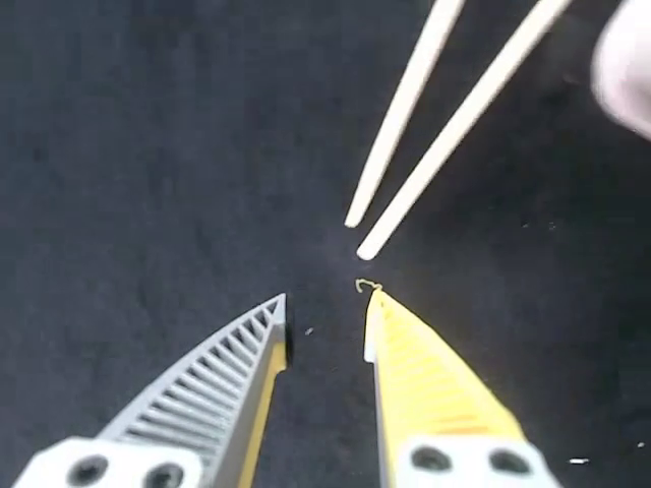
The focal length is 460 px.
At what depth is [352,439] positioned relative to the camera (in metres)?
0.18

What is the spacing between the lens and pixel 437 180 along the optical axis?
15.1 centimetres

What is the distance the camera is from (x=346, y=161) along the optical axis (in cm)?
15.3

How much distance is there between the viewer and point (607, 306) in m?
0.16

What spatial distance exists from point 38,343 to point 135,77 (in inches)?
4.66

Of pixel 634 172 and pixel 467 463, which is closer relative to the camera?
pixel 467 463

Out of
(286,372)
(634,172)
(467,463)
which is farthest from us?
(286,372)

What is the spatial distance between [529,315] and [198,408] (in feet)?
0.39

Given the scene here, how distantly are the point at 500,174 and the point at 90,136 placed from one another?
5.50 inches

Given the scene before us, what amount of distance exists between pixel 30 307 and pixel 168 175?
0.09 meters

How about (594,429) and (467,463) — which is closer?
(467,463)

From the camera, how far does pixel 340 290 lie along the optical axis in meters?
0.17

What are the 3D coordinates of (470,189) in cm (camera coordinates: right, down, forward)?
(5.1, -1.6, 15.0)

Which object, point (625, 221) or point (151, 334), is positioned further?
point (151, 334)

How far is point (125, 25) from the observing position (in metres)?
0.15

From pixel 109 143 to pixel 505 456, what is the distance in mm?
152

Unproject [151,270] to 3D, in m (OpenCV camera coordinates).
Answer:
(-0.062, 0.012, 0.175)

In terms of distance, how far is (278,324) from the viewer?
0.12m

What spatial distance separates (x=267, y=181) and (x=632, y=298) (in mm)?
128

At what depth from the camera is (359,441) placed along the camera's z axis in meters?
0.18

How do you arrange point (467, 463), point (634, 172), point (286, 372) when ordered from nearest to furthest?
point (467, 463)
point (634, 172)
point (286, 372)

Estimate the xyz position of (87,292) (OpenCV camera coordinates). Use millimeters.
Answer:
(-89, 21, 182)

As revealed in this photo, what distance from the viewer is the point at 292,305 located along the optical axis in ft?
0.56
